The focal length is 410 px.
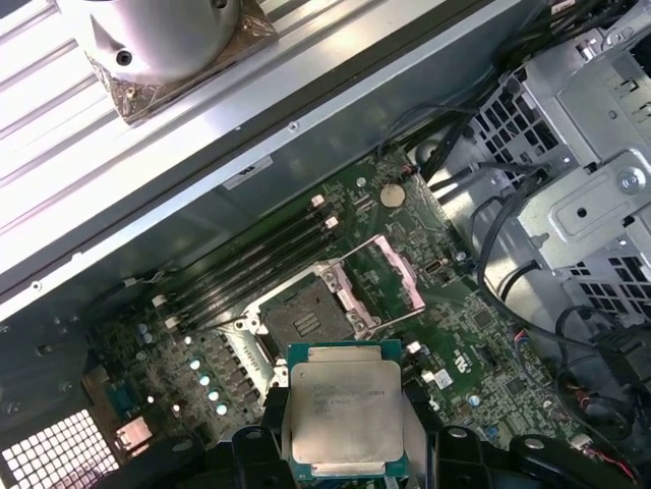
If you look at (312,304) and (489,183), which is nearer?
(312,304)

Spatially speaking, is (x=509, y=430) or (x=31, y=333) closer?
(x=31, y=333)

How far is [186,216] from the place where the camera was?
23.1 cm

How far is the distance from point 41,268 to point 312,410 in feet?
0.455

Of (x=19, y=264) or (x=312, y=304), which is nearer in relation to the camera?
(x=19, y=264)

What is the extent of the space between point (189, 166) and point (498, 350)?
0.889 feet

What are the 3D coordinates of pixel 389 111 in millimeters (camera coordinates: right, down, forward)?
(42, -87, 256)

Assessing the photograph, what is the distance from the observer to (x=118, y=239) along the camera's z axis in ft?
0.606

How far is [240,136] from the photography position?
0.605ft

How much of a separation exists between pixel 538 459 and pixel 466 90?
0.300 metres

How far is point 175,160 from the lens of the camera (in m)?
0.360

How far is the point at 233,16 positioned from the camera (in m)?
0.347

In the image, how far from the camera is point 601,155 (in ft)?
0.818

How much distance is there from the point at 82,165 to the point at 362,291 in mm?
274

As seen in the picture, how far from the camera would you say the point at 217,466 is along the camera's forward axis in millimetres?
105

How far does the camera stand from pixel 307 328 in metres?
0.322

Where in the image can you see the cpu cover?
(406, 276)

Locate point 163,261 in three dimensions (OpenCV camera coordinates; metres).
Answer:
(-0.119, 0.009, 0.300)
